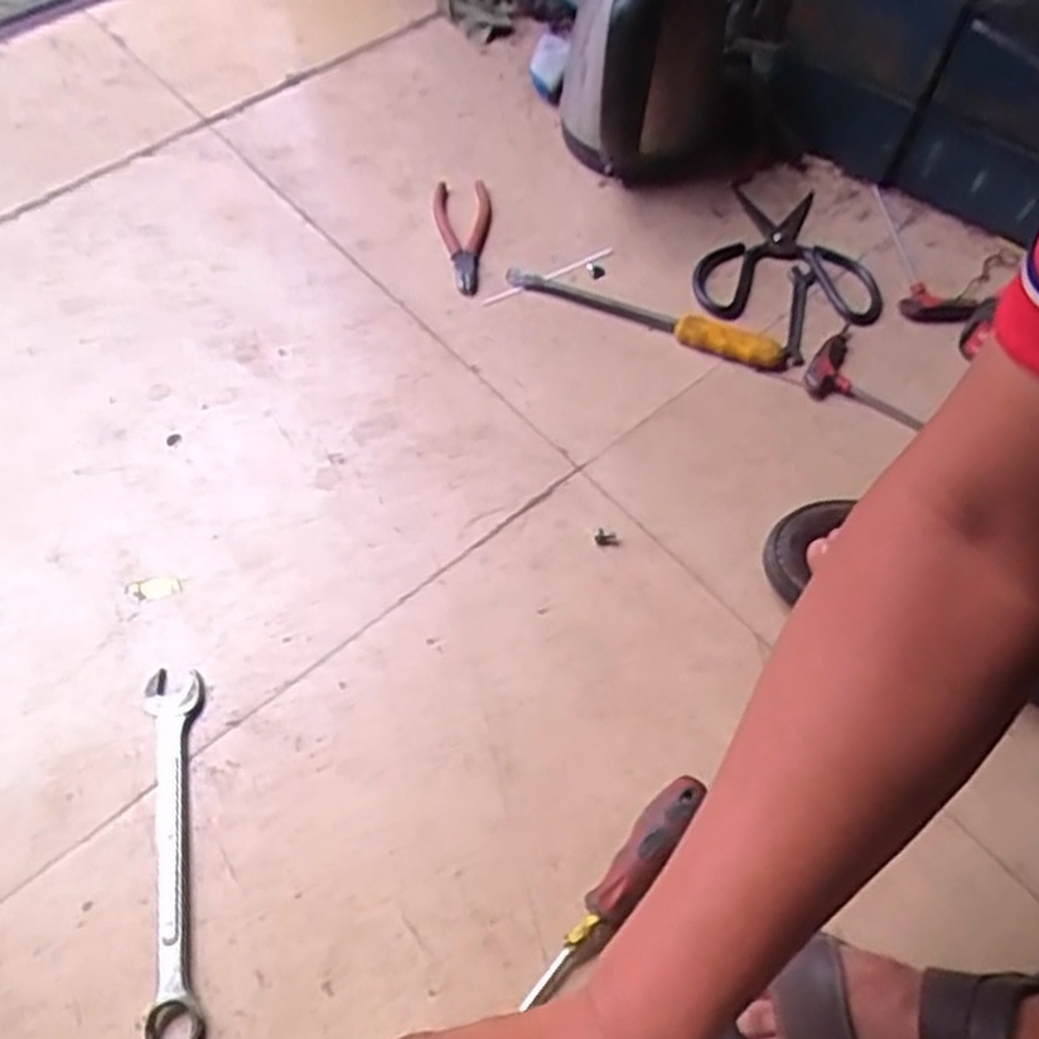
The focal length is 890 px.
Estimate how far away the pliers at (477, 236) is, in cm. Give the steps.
Opposite edges: (475, 182), (474, 295)
Real size across the view ~ 11.0 cm
Size in pixels = sqrt((475 - 474)**2 + (295 - 182)**2) = 113 px
Distance from the camera = focal length * real size / size in pixels = 890 * 11.0 / 113 = 86.6 cm
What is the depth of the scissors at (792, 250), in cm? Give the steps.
Opposite edges: (691, 281), (876, 281)
Real size across the view ~ 18.3 cm
Size in pixels = 876 - 691 = 185 px
Distance from the camera = focal length * real size / size in pixels = 890 * 18.3 / 185 = 88.0 cm
